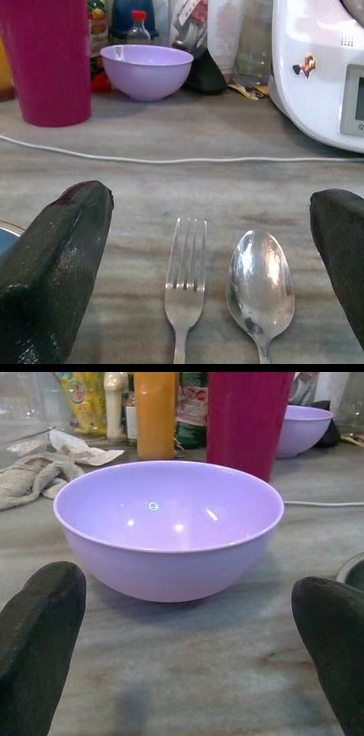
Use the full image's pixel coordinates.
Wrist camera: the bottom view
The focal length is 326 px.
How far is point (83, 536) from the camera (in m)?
0.15
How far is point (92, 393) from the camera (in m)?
0.53
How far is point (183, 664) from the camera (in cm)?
16.9
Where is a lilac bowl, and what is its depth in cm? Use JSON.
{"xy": [169, 527], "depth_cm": 24.7}
